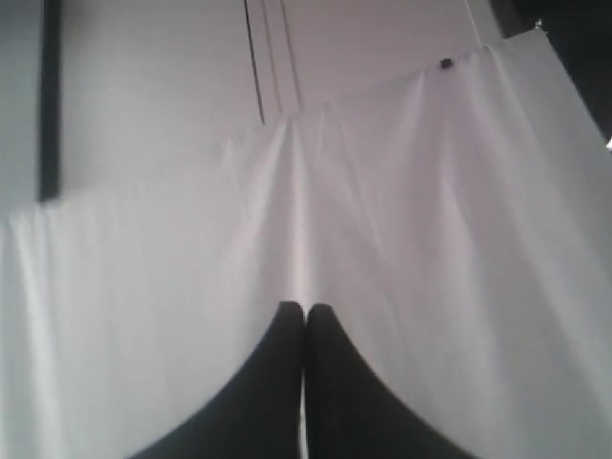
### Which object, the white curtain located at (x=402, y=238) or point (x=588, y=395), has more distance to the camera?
the white curtain located at (x=402, y=238)

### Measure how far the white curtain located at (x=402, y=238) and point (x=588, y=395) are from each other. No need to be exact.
17 cm

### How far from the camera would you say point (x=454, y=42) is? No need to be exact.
51 cm

